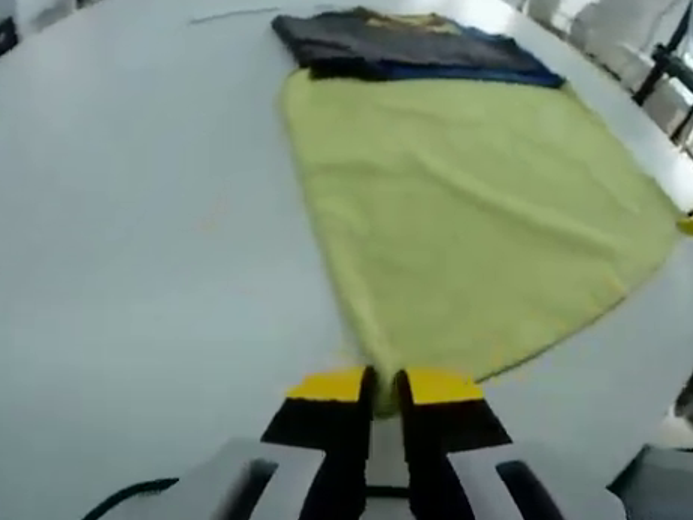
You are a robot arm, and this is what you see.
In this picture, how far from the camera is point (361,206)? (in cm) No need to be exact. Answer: The depth is 16 cm.
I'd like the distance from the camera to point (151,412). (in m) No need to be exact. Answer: I'd say 0.10 m.
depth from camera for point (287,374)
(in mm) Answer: Somewhere near 120 mm.
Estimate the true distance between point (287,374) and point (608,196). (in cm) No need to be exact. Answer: My estimate is 27 cm.
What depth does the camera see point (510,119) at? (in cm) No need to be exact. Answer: Somewhere near 23 cm.
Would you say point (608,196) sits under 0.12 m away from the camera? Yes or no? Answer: No.
